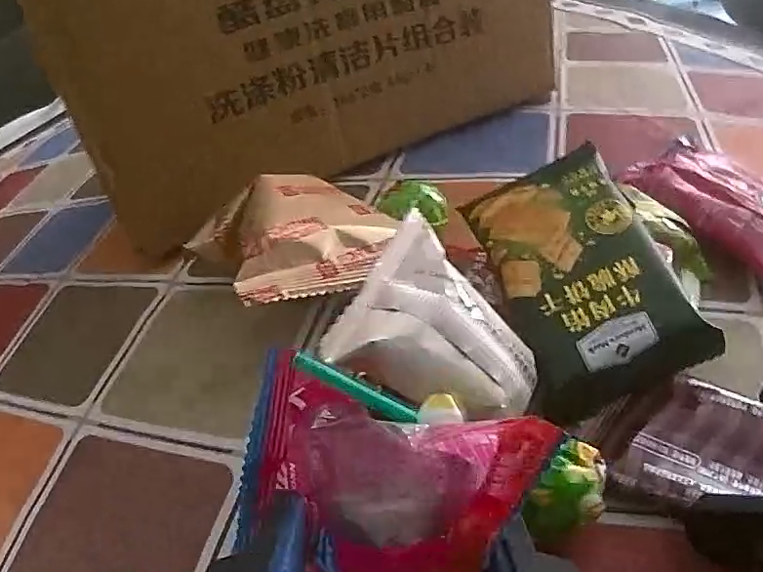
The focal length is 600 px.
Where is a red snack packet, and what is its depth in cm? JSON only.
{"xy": [758, 223], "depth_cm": 17.7}
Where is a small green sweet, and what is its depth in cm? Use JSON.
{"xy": [417, 187], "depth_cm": 20.8}
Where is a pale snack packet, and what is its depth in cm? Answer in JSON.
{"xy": [417, 329], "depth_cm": 13.4}
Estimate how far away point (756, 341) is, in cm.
16.2
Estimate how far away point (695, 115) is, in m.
0.264
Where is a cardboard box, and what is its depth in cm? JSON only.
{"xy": [325, 7], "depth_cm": 21.1}
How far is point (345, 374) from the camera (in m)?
0.129
